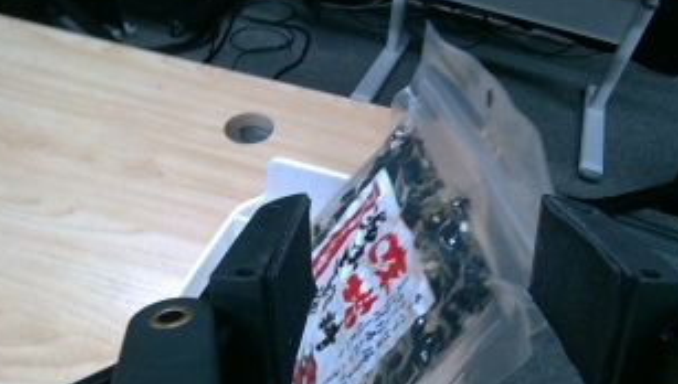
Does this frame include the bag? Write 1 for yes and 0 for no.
1

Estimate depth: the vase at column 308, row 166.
This image doesn't seem to have a vase in it.

